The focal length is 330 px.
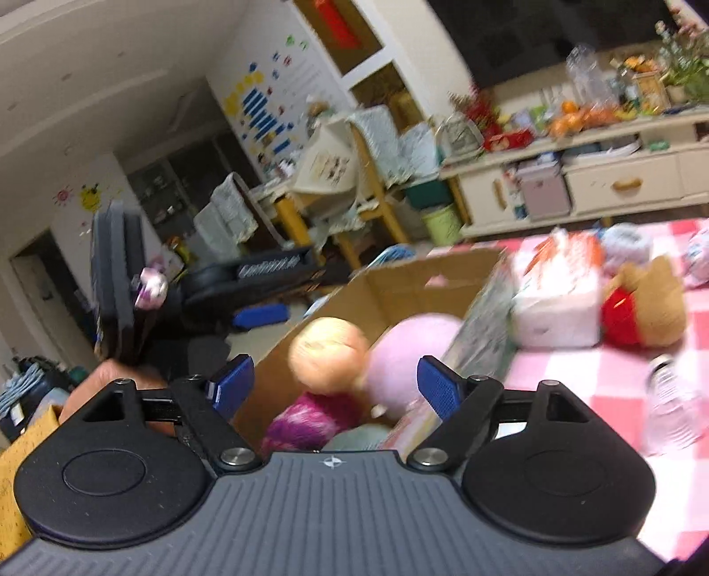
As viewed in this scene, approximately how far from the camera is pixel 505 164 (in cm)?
117.9

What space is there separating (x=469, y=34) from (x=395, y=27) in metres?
0.44

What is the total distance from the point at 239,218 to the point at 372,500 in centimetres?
181.0

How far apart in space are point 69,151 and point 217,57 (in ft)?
5.47

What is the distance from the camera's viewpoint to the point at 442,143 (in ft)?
4.81

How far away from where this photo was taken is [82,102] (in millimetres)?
1703

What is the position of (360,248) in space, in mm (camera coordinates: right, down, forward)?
(125, -199, 2107)

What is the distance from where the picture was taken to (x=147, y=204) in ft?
10.85

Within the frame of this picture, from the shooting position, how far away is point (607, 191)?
2.870ft

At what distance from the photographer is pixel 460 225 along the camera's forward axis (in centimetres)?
159.3

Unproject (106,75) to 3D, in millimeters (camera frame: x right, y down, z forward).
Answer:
(-1713, -1494, 1614)

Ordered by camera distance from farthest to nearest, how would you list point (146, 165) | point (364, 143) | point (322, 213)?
point (146, 165) → point (322, 213) → point (364, 143)

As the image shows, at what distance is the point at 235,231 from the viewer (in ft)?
6.11

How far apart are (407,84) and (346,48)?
1.491 feet

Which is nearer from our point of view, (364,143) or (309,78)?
(364,143)

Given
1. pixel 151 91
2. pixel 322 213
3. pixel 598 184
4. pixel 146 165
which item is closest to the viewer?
pixel 598 184

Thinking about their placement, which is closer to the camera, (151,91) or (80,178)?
(151,91)

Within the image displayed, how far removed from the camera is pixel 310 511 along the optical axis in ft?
0.15

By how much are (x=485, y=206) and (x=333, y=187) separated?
0.75 metres

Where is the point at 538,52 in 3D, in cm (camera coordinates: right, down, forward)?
(80.7, -93.0, 93.6)

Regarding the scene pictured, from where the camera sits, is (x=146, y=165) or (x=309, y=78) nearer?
(x=309, y=78)

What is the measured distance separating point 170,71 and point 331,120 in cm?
179.1

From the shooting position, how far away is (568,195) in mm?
1033
